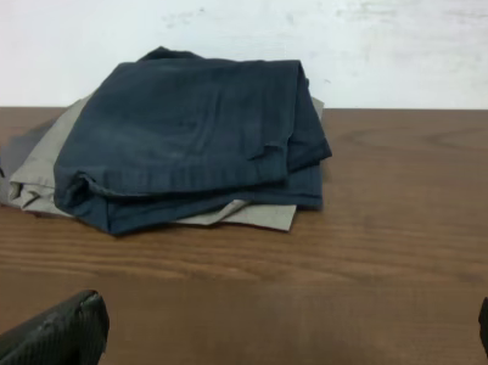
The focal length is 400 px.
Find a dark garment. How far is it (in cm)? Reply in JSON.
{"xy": [197, 135], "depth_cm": 39.0}
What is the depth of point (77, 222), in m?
0.379
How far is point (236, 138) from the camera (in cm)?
38.3
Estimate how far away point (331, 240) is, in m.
0.358
